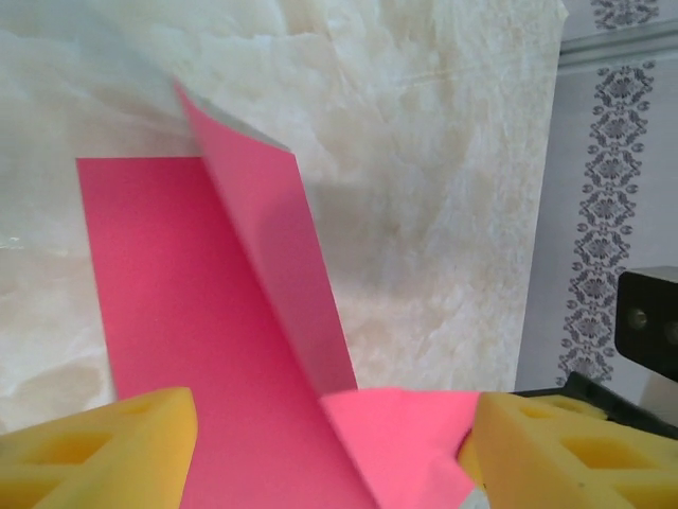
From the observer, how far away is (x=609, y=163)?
0.61 meters

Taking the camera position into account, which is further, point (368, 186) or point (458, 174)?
point (458, 174)

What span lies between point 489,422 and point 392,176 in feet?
0.69

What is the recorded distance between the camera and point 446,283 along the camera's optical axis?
14.37 inches

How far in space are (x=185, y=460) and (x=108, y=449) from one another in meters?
0.03

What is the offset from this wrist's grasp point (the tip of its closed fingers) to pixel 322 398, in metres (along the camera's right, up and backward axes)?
(-0.006, -0.047, -0.149)

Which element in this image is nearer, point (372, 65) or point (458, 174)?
point (372, 65)

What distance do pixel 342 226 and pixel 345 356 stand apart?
8.1cm

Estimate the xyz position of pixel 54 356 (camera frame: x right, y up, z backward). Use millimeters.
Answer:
(-90, -32, -134)

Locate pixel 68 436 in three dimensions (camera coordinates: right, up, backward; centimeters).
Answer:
(-4.5, -3.0, -7.0)

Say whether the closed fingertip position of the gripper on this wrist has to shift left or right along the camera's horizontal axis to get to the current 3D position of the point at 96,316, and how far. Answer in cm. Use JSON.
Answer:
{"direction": "left", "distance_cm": 8.2}

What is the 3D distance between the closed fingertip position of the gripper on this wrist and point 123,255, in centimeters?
9.9

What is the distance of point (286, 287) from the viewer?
212 millimetres

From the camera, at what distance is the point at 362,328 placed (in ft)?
0.89

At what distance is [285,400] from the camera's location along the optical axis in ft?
0.72

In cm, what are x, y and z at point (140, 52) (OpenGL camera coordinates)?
(-6.7, 7.1, -14.3)

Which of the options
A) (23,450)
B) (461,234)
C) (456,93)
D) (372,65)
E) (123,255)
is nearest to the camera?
(23,450)

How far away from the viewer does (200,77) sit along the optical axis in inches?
6.40

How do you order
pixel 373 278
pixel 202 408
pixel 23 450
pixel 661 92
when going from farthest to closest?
pixel 661 92
pixel 373 278
pixel 202 408
pixel 23 450

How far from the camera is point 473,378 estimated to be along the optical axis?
44.8 cm

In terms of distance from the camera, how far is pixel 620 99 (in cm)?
59.9

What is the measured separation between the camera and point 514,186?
48.4 centimetres

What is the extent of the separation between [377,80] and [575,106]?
20.74 inches

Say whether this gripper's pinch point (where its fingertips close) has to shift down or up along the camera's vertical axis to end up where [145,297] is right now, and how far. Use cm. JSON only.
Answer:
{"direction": "up", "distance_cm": 2.0}

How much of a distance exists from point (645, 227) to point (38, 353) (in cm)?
70.3

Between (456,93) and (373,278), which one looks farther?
(456,93)

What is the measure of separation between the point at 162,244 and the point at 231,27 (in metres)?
0.09
